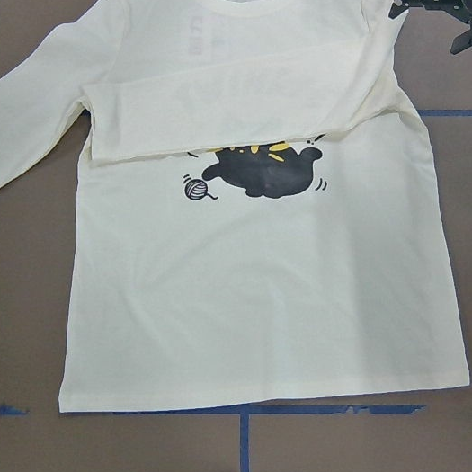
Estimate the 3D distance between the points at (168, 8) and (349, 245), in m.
0.453
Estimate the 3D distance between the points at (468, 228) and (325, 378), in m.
0.279
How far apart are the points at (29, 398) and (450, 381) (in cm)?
51.2
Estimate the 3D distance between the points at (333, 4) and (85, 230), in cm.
50.0
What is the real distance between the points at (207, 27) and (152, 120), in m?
0.171
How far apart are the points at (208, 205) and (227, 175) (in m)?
0.049
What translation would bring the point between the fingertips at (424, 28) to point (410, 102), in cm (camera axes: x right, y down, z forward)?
1.1, 7.4, 12.3
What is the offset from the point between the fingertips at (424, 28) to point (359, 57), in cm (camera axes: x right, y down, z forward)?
-5.5, 0.2, 15.9
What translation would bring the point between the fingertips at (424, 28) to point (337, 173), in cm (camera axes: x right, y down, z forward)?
-9.4, 17.5, 9.8
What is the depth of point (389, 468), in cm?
73.7
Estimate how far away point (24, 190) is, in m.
0.856
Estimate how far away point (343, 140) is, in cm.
88.4
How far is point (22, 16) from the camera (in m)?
0.949
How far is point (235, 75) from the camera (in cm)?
91.7
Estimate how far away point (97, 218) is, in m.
0.841
